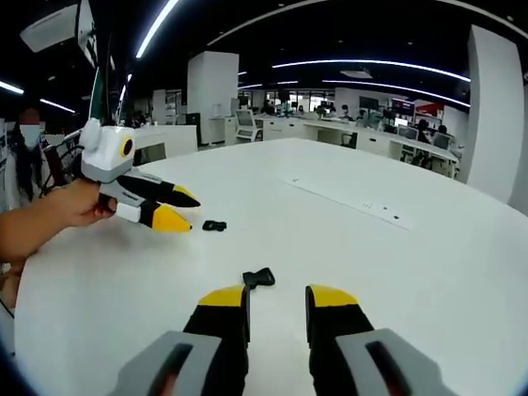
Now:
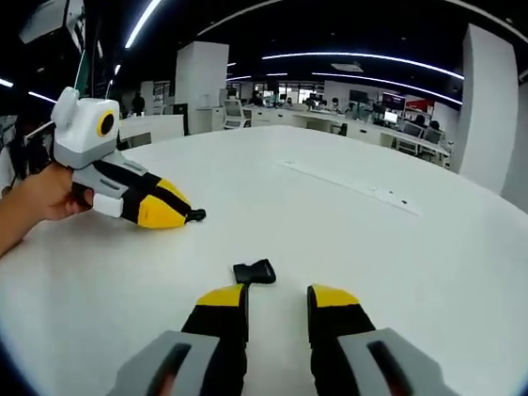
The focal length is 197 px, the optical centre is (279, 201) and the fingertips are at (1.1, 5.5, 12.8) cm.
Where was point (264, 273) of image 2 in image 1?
[266, 278]
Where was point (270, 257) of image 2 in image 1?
[271, 265]
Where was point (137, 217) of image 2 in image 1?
[152, 223]
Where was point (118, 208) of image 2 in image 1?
[137, 215]
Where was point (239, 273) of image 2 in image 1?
[247, 280]
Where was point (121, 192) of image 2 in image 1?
[139, 202]
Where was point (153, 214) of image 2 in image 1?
[165, 220]
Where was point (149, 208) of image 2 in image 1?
[162, 215]
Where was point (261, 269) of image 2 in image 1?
[264, 275]
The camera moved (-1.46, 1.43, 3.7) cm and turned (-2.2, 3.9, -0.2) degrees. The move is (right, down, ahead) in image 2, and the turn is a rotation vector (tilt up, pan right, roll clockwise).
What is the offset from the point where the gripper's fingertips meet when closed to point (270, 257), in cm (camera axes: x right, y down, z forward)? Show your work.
Match in image 1: (271, 265)
Lens distortion: small
With the camera's turn undone = (271, 265) rotated by (2.2, -3.9, 0.2) degrees = (257, 257)
Disparity in x = 257 - 270 = -13 px
Pixels from centre = 257 - 279 = -22 px
Depth = (focal length × move right - pixels from centre × move ahead) / disparity = (197 × (-1.46) - (-22) × 3.7) / (-13) = (-287.62 - (-81.4)) / (-13) = -206.22 / (-13) = 15.9 cm
Right of the camera ≈ -0.8 cm
Down from the camera ≈ 4.7 cm
Offset = (right, down, depth) - fingertips = (-0.8, 4.7, 15.9) - (1.1, 5.5, 12.8) = (-1.9, -0.8, 3.1) cm
Between the fingers? no
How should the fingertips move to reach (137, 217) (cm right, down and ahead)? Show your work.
Match in image 1: (152, 223)
Lens distortion: too large to triangulate
Depth by eye ≈ 15.4 cm
Right of the camera ≈ -13.7 cm
Down from the camera ≈ 1.6 cm
Offset = (right, down, depth) - fingertips = (-13.7, 1.6, 15.4) - (1.1, 5.5, 12.8) = (-14.8, -3.9, 2.6) cm
Between the fingers? no
